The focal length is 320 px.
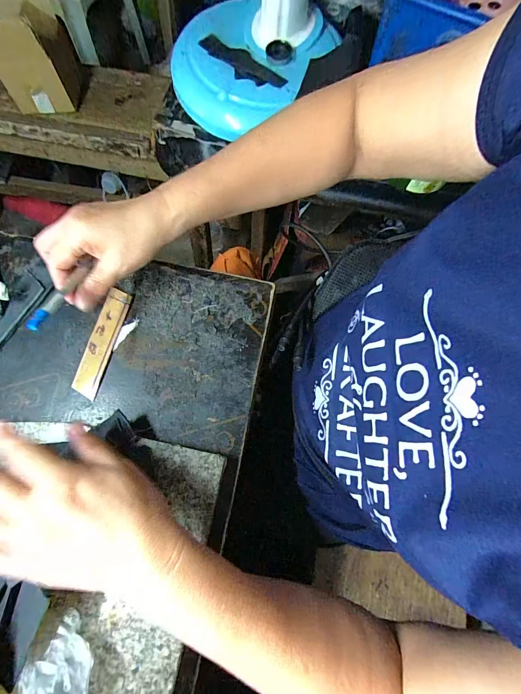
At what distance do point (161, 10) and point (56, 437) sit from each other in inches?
74.06

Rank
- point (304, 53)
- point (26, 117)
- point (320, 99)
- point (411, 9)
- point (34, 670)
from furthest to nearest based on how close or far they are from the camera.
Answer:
point (26, 117), point (304, 53), point (411, 9), point (320, 99), point (34, 670)

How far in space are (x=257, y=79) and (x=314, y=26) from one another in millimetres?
134

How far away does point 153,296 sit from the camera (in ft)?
1.123

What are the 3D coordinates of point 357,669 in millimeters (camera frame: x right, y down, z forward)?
(63, 217, 199)

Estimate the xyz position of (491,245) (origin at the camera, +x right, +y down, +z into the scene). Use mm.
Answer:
(132, -56, 198)

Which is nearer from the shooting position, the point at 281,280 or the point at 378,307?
the point at 378,307

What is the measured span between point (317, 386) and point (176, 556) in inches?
7.88

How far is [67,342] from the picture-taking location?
323 mm

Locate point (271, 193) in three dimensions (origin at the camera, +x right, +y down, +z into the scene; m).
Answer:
(0.009, -0.150, 0.332)

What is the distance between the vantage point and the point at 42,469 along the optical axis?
19.5 centimetres

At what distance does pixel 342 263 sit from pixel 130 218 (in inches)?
9.56

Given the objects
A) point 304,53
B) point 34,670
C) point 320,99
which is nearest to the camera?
point 34,670

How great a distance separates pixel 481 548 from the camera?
17.0 centimetres

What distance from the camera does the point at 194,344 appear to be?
326 millimetres

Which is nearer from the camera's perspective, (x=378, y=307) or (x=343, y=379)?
(x=378, y=307)

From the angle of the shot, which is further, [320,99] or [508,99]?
[320,99]

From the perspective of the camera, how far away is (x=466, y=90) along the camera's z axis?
0.240 m

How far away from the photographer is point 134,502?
0.645ft

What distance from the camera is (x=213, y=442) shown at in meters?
0.296

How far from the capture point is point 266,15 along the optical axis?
1.833 ft

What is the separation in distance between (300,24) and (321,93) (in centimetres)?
37.9

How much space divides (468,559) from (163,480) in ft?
0.720
